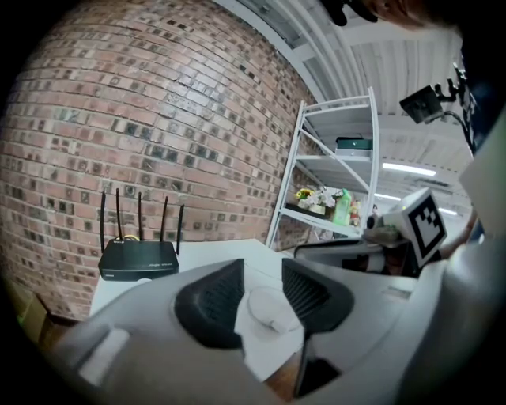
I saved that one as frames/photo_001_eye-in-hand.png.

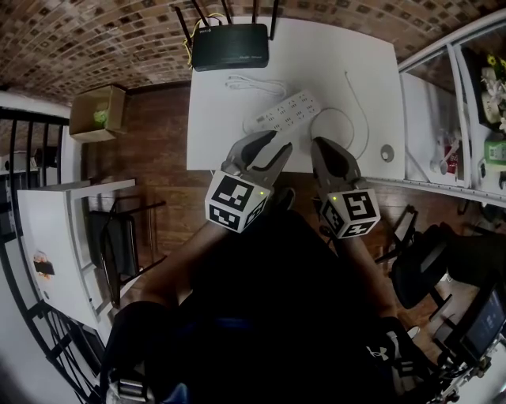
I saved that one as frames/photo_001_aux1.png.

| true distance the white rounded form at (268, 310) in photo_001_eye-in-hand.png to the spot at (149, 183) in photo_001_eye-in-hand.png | 62.0 cm |
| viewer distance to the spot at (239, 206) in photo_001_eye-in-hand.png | 69.6 cm |
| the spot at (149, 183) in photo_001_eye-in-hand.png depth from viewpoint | 38.0 cm |
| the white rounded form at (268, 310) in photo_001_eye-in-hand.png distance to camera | 27.4 cm |
